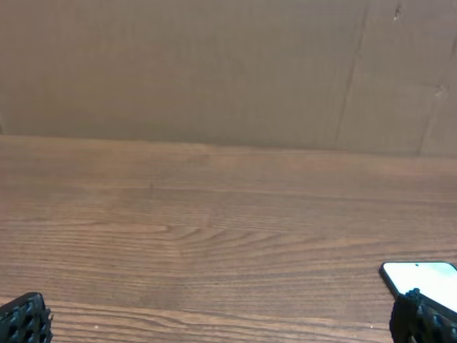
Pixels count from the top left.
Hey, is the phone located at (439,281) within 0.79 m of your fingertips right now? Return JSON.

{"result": true}

